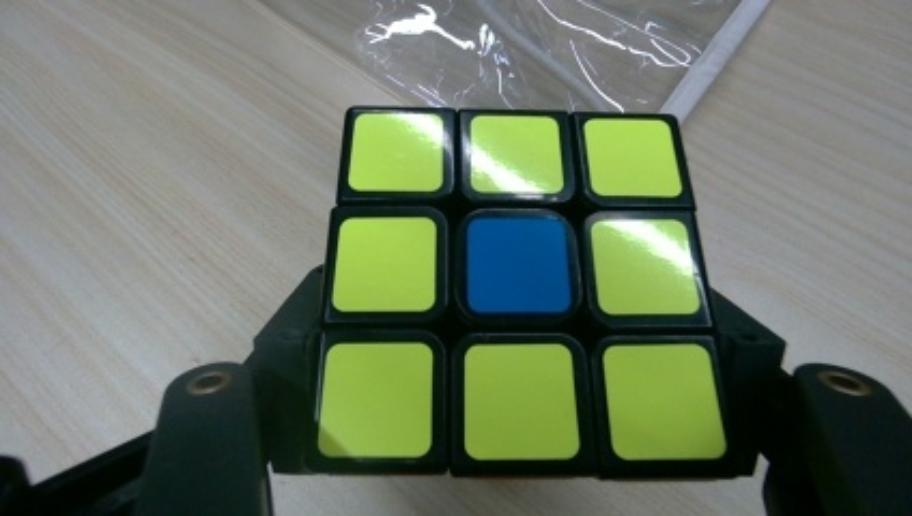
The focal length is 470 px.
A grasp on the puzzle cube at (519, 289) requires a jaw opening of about 5.5 centimetres.
